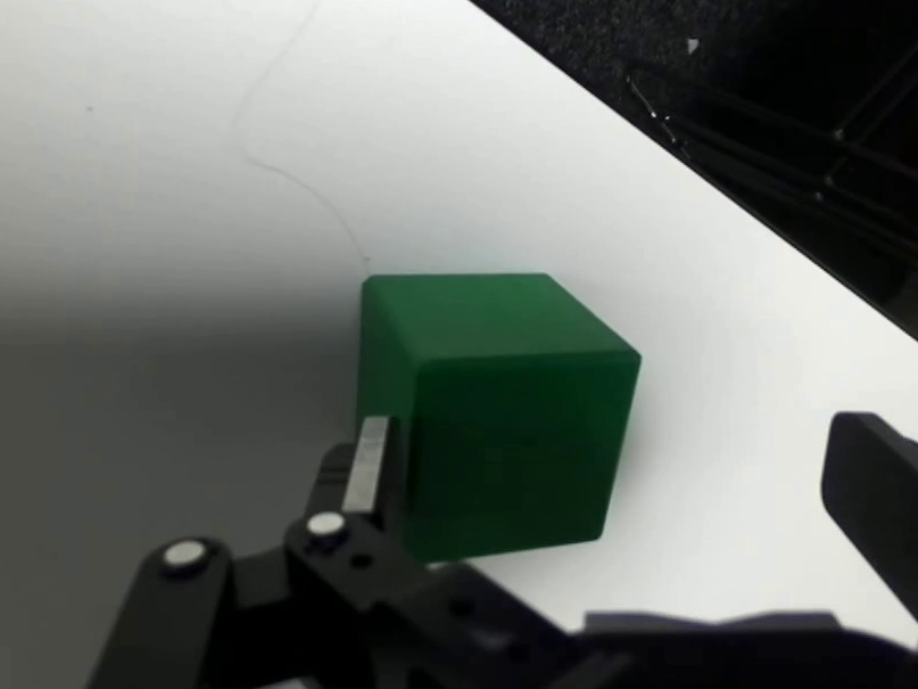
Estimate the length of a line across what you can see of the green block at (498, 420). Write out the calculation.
Physical size ≈ 6.8 cm
Opposite edges: (497, 273), (500, 552)
Apparent size = √((500 - 497)² + (552 - 273)²) = 279 px
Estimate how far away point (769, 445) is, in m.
0.267
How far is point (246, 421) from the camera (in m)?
0.199
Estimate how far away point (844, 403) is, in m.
0.271
